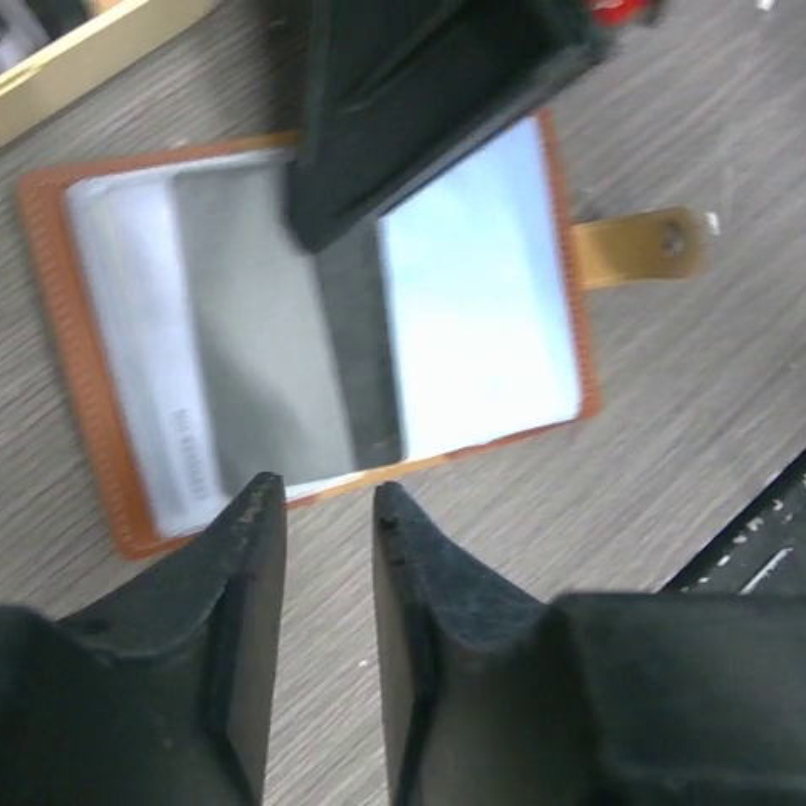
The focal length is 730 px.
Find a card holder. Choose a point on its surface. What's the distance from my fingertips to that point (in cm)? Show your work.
Where the fingertips would meet: pixel (325, 494), depth ≈ 14.9 cm
Card holder: pixel (225, 328), depth ≈ 20.4 cm
Forward = object depth − fingertip depth = 20.4 − 14.9 = 5.5 cm
Right of the fingertips ≈ -2.9 cm
Down from the fingertips ≈ -4.0 cm
Distance = √(forward² + right² + down²) = √(5.5² + (-2.9)² + (-4.0)²) = 7.4 cm
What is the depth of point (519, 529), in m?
0.24
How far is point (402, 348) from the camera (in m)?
0.22
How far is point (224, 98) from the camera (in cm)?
19.9
